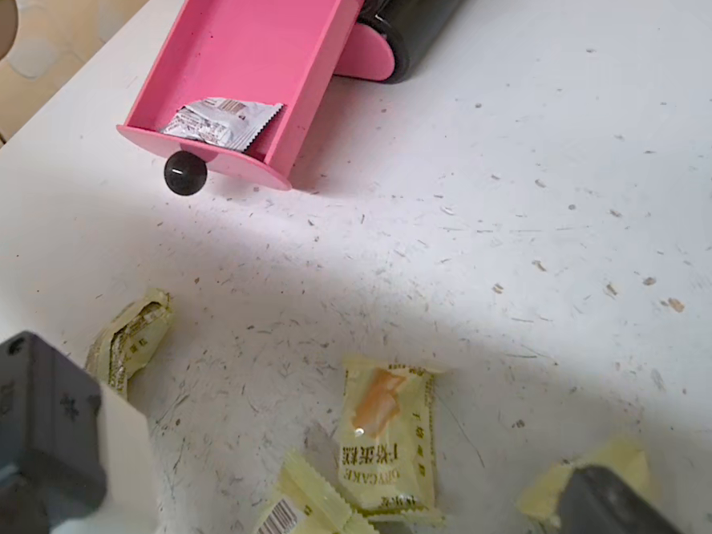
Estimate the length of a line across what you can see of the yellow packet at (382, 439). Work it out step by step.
Actual span: about 4.5 cm
Endpoints: (338, 442), (434, 437)
Apparent span = sqrt((434 - 338)^2 + (442 - 437)^2) = 96 px
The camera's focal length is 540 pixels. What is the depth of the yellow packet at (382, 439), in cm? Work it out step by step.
Depth = focal length * actual span / apparent span = 540 * 4.5 / 96 = 25.3 cm
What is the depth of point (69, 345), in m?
0.398
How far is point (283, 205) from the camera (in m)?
0.394
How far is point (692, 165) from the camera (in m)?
0.284
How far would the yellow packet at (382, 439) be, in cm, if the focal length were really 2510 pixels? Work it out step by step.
Depth = focal length * actual span / apparent span = 2510 * 4.5 / 96 = 117.7 cm
